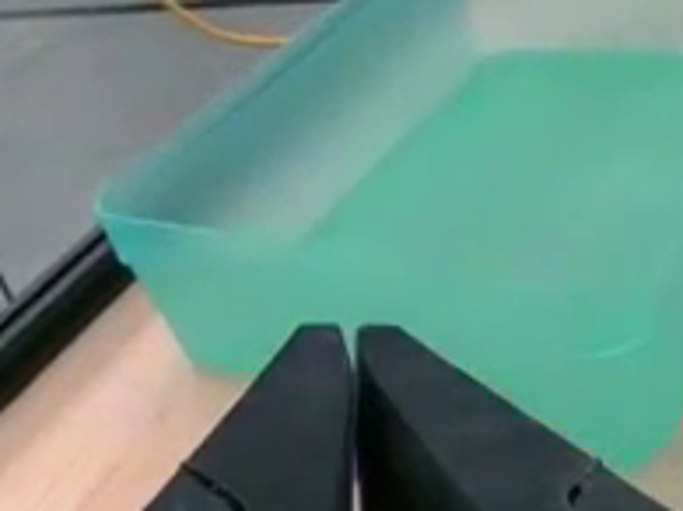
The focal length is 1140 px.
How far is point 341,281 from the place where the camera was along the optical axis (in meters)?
0.301

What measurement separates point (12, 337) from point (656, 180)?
233mm

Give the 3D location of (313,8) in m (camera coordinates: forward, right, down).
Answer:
(2.993, -0.079, -0.660)

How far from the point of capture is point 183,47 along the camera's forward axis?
2961 mm

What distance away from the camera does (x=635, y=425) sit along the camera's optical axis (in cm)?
28.8

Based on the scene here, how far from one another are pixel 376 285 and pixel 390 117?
7.57 inches

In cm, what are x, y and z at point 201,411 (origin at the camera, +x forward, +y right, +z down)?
(36.1, -4.5, 4.9)

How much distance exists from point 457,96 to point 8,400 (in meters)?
0.231

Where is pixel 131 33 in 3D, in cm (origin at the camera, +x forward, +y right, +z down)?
(318.8, -60.7, -64.0)

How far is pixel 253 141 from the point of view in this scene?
1.353 feet

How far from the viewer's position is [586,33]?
19.58 inches

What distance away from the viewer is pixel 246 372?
0.366 metres

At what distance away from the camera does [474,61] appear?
51.9 centimetres

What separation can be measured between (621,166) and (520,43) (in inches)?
4.73

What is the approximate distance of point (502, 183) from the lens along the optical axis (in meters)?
0.430

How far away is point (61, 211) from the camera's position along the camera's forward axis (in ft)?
7.668

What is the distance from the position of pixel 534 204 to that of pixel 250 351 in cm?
12.3
